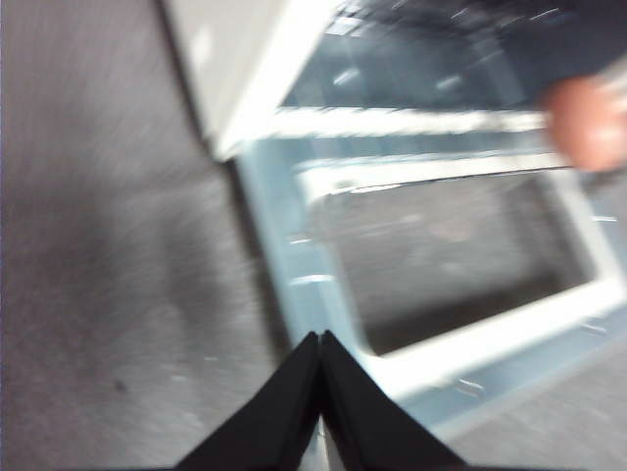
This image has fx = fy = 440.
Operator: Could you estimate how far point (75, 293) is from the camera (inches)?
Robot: About 8 inches
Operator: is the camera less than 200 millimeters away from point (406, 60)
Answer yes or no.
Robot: No
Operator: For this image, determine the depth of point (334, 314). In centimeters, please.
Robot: About 21 centimeters
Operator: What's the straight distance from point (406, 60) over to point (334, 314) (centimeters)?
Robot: About 24 centimeters
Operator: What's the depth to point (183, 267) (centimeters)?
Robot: About 23 centimeters
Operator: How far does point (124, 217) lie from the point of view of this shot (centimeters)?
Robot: About 23 centimeters
